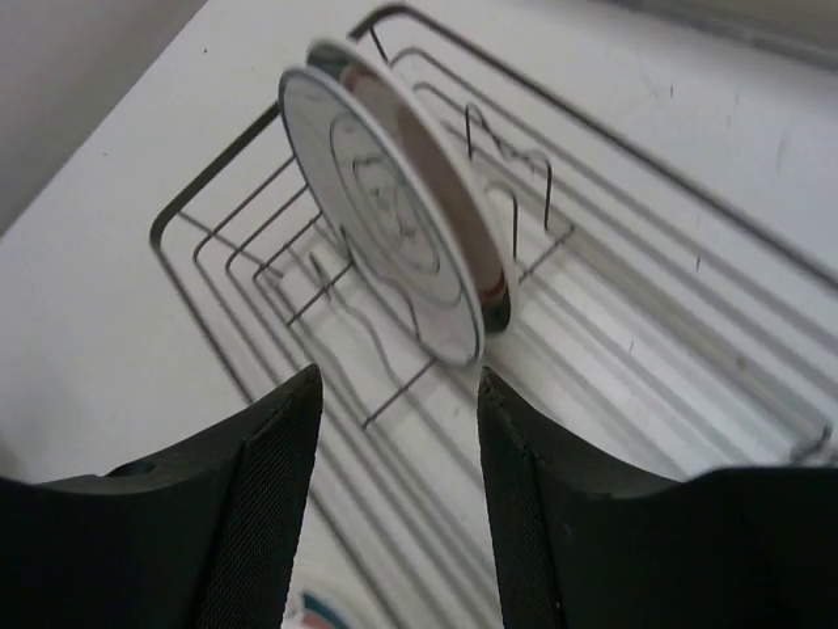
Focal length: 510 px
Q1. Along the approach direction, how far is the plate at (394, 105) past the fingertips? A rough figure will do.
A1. 14 cm more.

